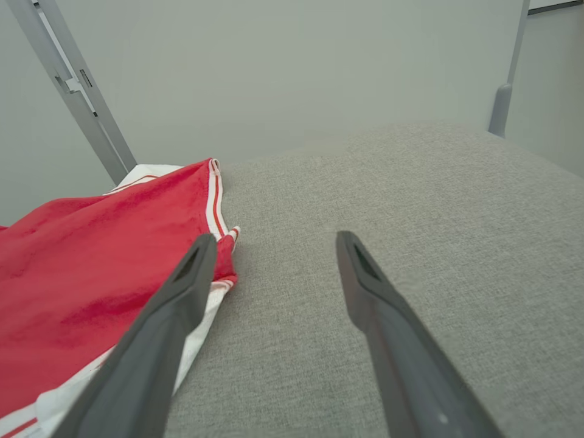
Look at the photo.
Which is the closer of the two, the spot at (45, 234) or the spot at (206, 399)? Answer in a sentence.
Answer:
Out of the spot at (45, 234) and the spot at (206, 399), closest to the camera is the spot at (206, 399).
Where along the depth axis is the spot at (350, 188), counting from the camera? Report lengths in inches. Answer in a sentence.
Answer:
From the viewpoint of this photo, the spot at (350, 188) is 12 inches away.
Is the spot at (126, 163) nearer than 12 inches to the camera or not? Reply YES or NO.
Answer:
NO
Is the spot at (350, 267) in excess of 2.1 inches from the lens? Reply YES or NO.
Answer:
YES
